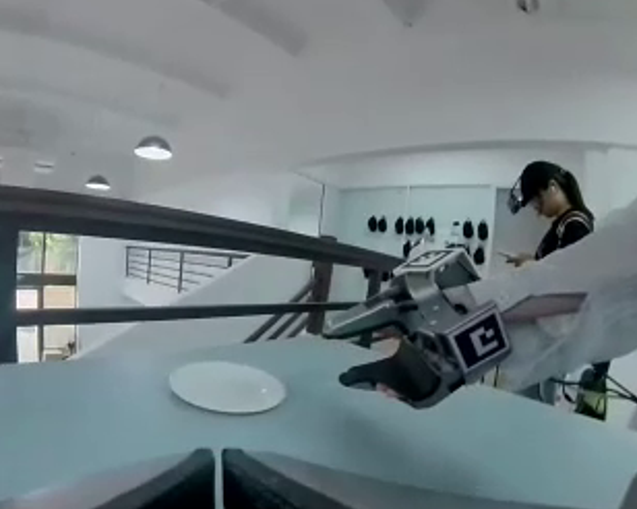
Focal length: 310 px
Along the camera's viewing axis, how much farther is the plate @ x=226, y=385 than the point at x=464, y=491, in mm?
139 mm behind.

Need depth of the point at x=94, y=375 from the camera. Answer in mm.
The point at x=94, y=375 sits about 316 mm away.

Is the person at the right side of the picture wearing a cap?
Yes, a dark cap.

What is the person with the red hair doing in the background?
The person's hair is dark, not red.

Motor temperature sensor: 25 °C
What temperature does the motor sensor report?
25 °C

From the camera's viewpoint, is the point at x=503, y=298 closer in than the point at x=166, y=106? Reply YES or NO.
YES.

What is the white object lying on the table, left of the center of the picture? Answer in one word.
Plate

